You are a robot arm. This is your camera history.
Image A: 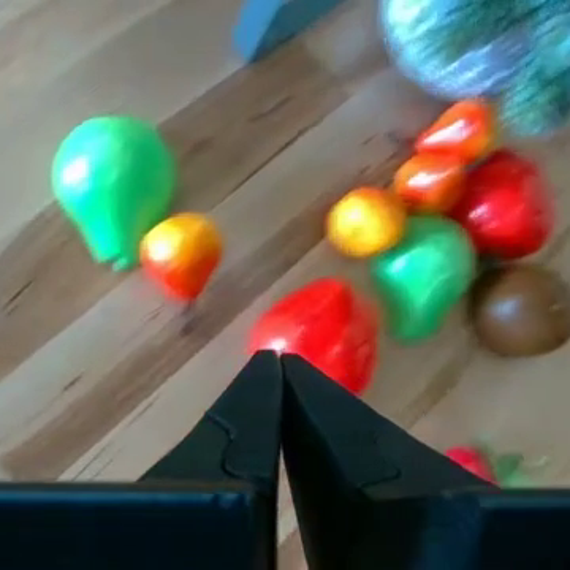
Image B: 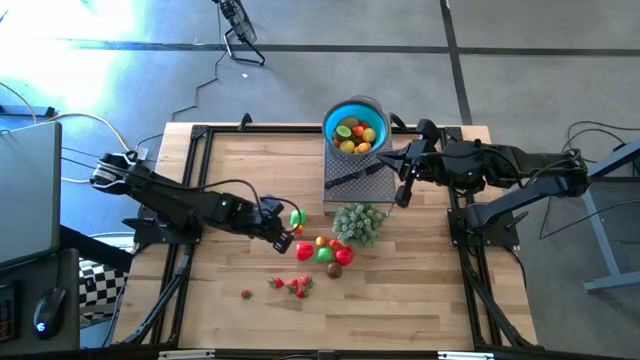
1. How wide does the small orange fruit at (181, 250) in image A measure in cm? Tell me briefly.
Probably around 3.4 centimeters.
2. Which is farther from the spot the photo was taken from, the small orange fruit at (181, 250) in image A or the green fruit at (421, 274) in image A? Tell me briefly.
The green fruit, by depth.
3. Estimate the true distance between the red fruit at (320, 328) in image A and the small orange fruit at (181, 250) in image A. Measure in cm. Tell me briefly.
Just about 6.7 centimeters.
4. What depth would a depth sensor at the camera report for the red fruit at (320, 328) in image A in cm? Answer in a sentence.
I'd estimate 21.7 centimeters.
